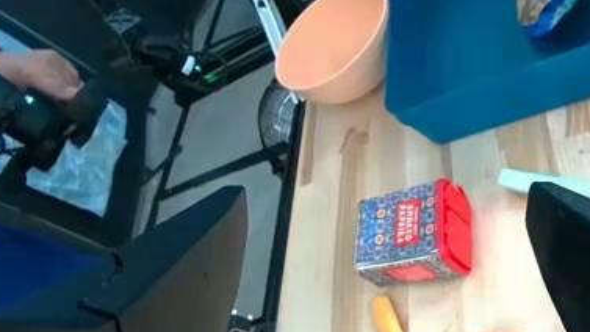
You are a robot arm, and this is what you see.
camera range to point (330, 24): 0.583 meters
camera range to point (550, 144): 0.383 meters
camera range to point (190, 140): 2.743 meters
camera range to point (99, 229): 2.367 meters
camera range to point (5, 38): 2.579 meters
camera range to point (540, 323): 0.329 meters
